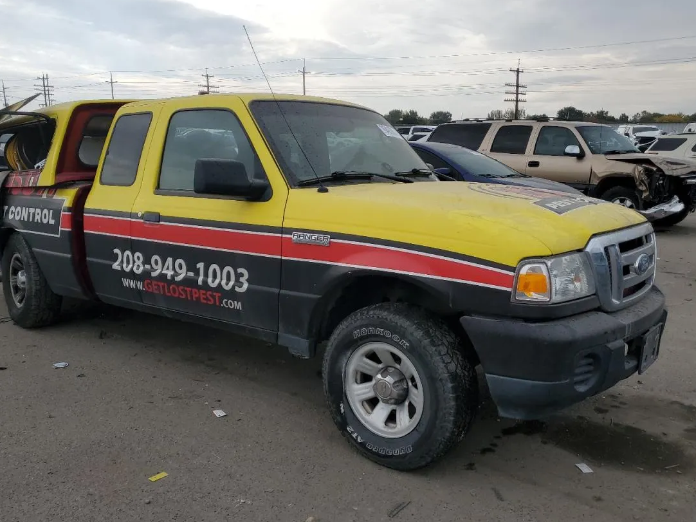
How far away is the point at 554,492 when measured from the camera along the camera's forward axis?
10.2ft

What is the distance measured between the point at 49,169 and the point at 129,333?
1.53 meters

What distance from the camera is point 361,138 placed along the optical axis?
428 centimetres

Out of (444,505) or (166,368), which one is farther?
(166,368)

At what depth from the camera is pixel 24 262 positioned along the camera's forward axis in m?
5.37

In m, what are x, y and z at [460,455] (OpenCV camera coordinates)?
(0.62, 1.06, 3.48)

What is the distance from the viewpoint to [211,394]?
422 cm

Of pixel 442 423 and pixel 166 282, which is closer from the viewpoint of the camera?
pixel 442 423

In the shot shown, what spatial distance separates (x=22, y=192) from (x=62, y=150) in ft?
2.09

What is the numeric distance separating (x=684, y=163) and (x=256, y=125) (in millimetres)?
9975

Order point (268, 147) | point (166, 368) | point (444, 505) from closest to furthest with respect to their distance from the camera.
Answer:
point (444, 505) < point (268, 147) < point (166, 368)

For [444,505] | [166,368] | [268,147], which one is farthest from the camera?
[166,368]

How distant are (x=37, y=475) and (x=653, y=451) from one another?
3.28 meters

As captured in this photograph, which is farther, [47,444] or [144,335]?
[144,335]

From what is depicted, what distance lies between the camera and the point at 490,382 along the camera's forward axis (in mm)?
2964

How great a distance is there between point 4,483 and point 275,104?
262cm

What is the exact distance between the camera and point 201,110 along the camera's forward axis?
4.13m

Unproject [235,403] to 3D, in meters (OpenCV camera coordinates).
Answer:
(-0.73, 0.93, 4.09)

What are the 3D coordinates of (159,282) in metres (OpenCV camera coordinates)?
(-1.28, 0.15, 4.27)

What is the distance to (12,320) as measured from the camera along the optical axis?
18.8 feet

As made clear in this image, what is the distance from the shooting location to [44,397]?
413 centimetres

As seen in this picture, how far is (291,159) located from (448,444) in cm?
183

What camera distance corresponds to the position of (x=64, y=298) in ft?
21.2
